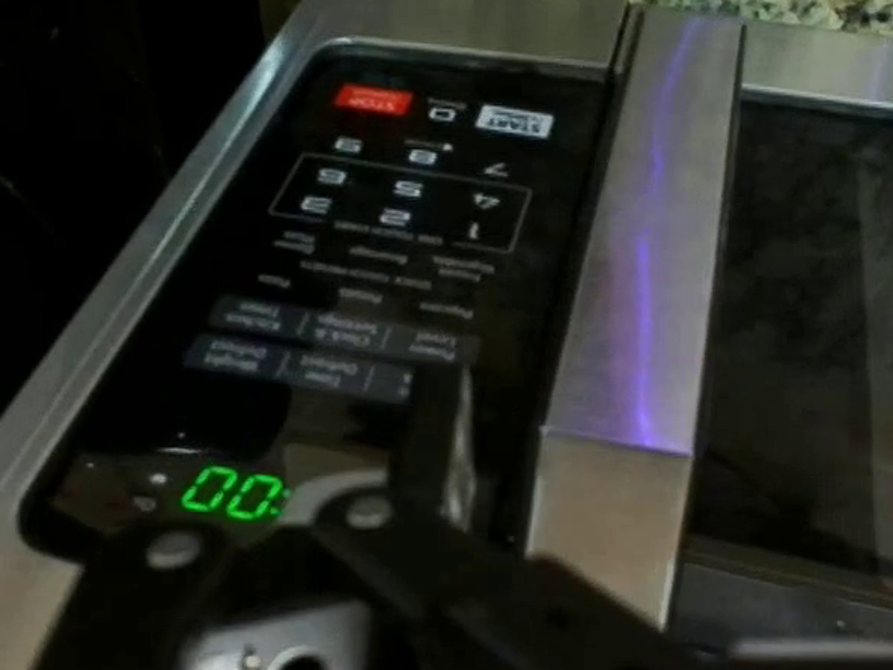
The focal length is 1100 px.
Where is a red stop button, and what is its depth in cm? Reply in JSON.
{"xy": [371, 103], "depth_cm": 29.9}
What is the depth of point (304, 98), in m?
0.298
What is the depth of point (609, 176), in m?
0.218
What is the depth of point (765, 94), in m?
0.310
